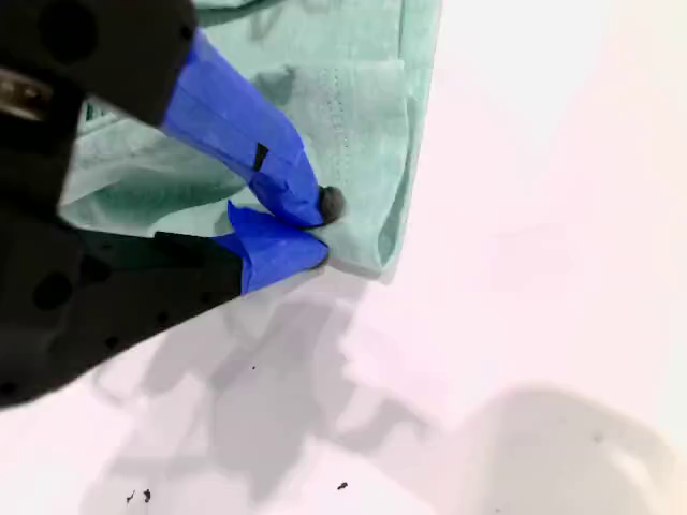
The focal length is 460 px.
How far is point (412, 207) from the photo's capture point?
145 mm

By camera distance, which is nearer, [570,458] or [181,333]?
[570,458]

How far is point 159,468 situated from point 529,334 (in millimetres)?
141

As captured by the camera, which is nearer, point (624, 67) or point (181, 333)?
point (624, 67)

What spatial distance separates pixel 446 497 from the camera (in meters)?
0.127

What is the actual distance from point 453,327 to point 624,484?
0.180 ft

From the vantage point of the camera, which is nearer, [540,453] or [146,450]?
[540,453]

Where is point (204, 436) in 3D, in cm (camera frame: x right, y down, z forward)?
(-5.7, 7.3, 16.5)

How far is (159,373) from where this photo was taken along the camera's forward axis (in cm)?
17.9

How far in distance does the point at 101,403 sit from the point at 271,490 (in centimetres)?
8.7

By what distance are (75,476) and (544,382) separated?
0.606 feet

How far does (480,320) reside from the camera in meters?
0.132

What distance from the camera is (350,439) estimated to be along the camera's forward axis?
0.464 ft

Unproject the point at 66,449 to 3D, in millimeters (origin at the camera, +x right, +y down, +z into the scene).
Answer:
(-122, 90, 193)

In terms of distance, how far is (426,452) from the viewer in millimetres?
131

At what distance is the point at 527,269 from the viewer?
129 millimetres

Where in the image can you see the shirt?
(365,107)

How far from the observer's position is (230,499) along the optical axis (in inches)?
6.13
